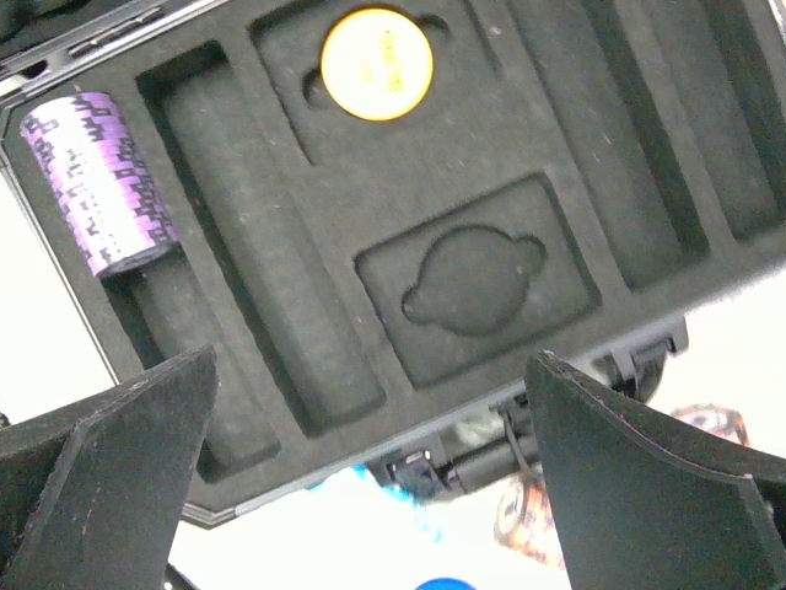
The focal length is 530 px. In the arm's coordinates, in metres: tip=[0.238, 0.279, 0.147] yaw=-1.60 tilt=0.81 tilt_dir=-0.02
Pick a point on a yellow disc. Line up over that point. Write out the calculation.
Yellow disc: at (377, 55)
Going straight down, the gripper lands at: (378, 324)
Gap right in the image ≈ 0.000 m
Gap up in the image ≈ 0.118 m
Image right, in the arm's axes = (cos(yaw), sin(yaw)) = (cos(-1.60), sin(-1.60)) = (-0.029, -1.000)
Image up, in the arm's axes = (-sin(yaw), cos(yaw)) = (1.000, -0.029)
Move = gap right × image right + gap up × image up = 0.000 × (-0.029, -1.000) + 0.118 × (1.000, -0.029) = (0.118, -0.003) m
Target = tip + move = (0.238, 0.279) + (0.118, -0.003) = (0.356, 0.276) m
Distance to move = √(0.118² + (-0.003)²) = 0.118 m
Already lined up (within 0.02 m)? 0.118 ≥ 0.02, so no
